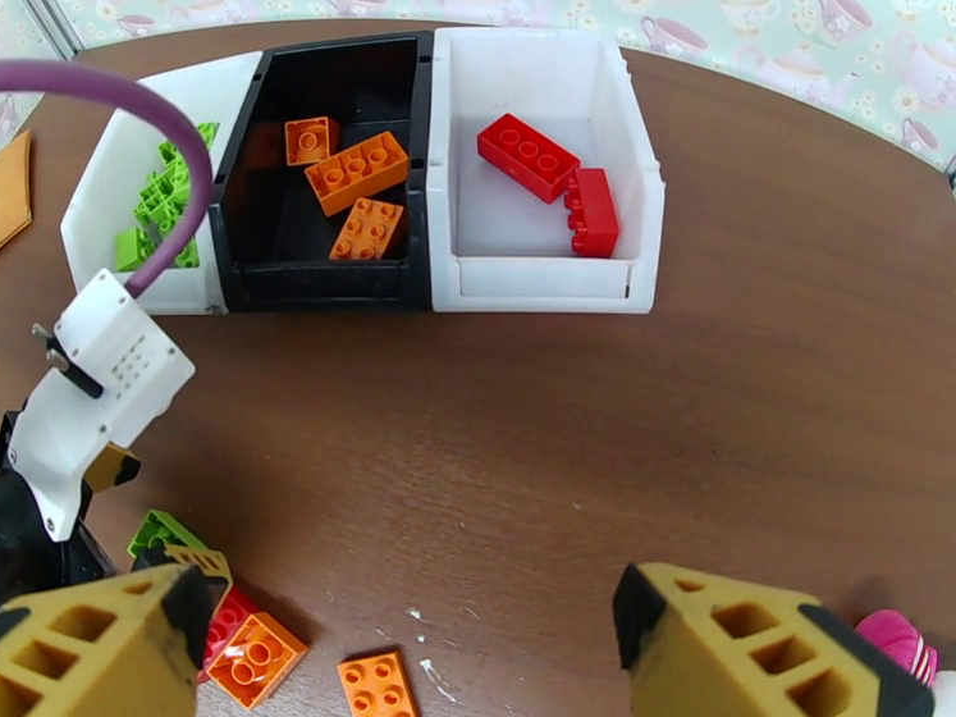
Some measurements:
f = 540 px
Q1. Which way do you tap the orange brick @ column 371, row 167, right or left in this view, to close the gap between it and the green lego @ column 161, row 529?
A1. left

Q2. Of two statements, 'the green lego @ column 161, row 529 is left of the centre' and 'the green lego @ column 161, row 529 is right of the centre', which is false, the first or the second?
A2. the second

